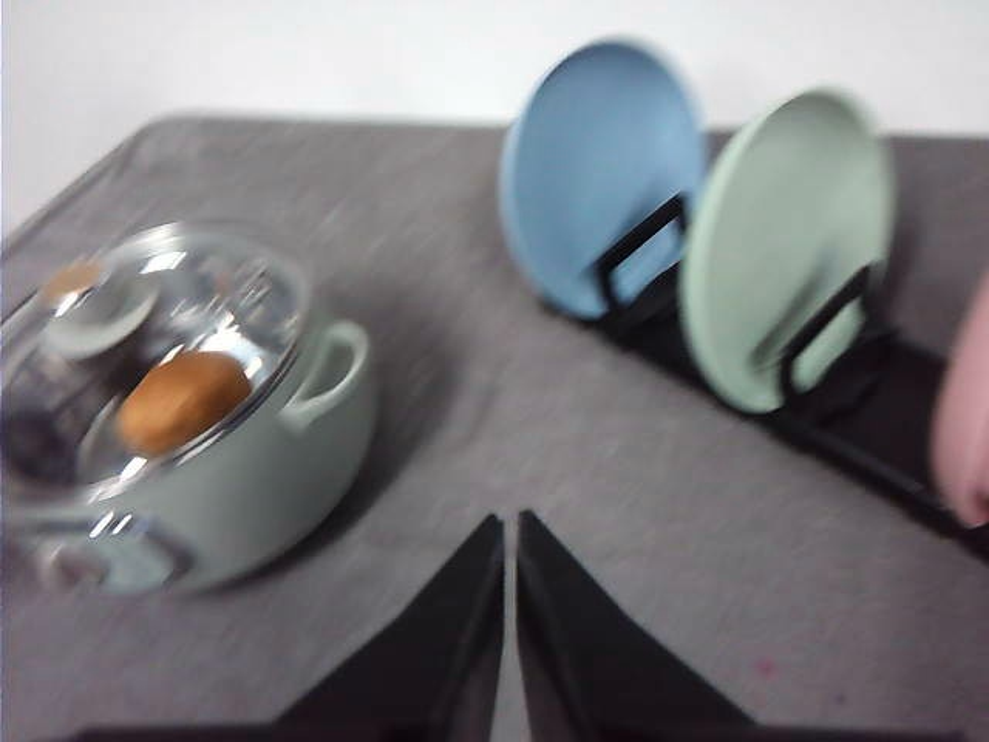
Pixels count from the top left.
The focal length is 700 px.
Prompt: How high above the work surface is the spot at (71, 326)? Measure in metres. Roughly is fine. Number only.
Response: 0.17

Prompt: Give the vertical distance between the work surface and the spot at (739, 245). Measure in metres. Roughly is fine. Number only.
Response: 0.13

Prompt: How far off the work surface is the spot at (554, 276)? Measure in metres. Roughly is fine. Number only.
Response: 0.07

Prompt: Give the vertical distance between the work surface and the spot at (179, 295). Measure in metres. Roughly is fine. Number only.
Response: 0.11

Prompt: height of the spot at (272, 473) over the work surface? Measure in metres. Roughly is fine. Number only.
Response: 0.09

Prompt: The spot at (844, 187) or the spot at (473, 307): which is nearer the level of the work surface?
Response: spot at (473, 307)

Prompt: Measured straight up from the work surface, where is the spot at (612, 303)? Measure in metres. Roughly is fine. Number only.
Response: 0.04

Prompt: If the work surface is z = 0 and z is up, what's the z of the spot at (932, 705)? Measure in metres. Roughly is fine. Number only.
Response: 0.00

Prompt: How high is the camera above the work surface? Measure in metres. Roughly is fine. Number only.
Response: 0.41

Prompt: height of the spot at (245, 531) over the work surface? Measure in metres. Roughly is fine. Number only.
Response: 0.06

